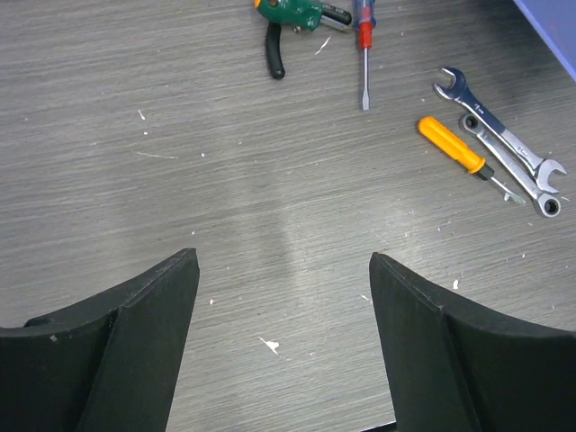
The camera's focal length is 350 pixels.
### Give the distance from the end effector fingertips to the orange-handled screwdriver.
The orange-handled screwdriver is 26.3 centimetres away.

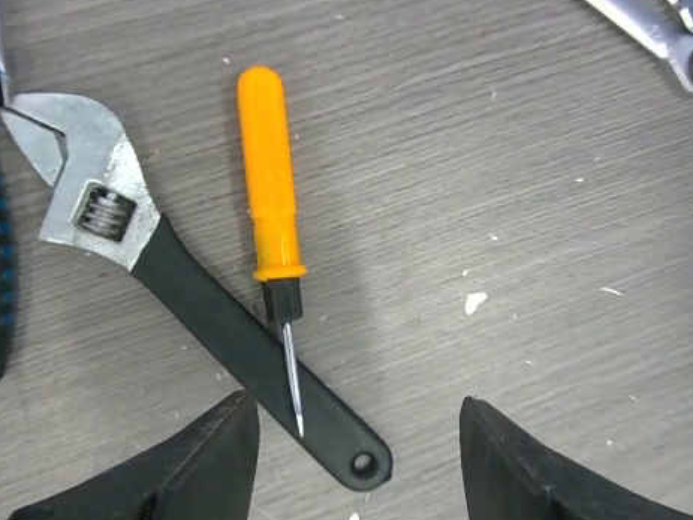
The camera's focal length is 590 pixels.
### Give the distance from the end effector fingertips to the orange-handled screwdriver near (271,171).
The orange-handled screwdriver is 9.7 centimetres away.

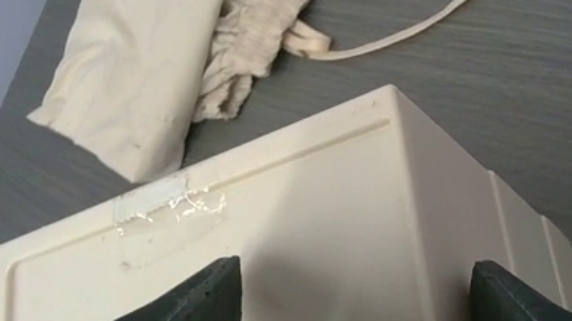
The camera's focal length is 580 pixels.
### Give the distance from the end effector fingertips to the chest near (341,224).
The chest near (341,224) is 1.3 centimetres away.

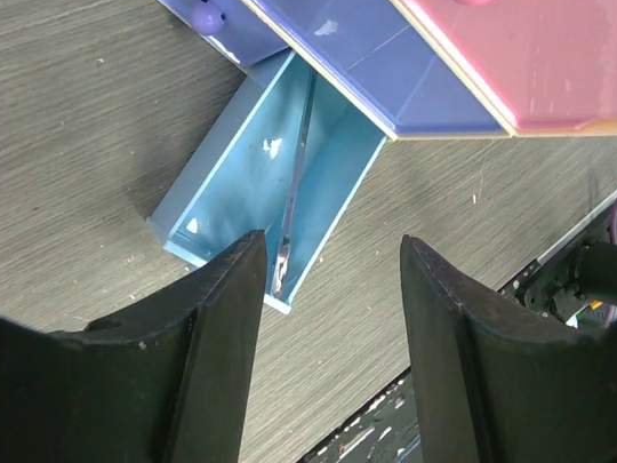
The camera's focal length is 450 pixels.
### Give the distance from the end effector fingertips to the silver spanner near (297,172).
The silver spanner near (297,172) is 14.0 centimetres away.

